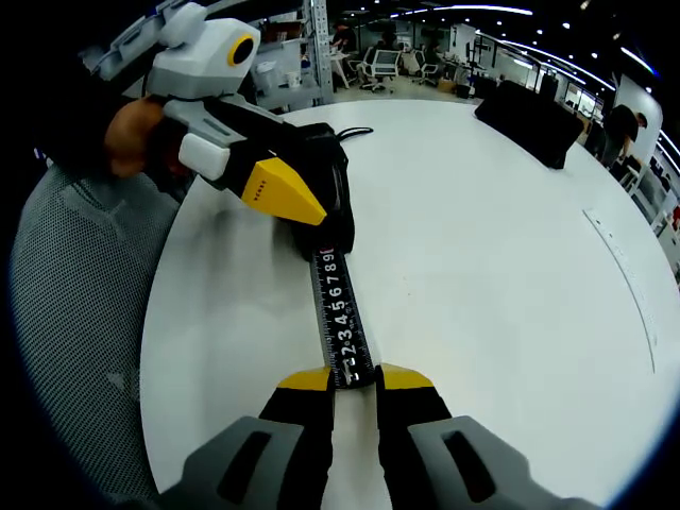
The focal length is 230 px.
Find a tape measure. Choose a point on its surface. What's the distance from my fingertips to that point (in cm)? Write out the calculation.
Where the fingertips would meet: at (354, 364), depth ≈ 12.5 cm
Tape measure: at (345, 353), depth ≈ 11.5 cm
Ahead = object depth - fingertip depth = 11.5 - 12.5 = -1.0 cm
Right of the fingertips ≈ -0.5 cm
Down from the fingertips ≈ -1.2 cm
Total distance = sqrt(ahead^2 + right^2 + down^2) = sqrt((-1.0)^2 + (-0.5)^2 + (-1.2)^2) = 1.6 cm
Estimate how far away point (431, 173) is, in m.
0.237
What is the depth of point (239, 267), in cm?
17.7
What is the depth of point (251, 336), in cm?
14.1
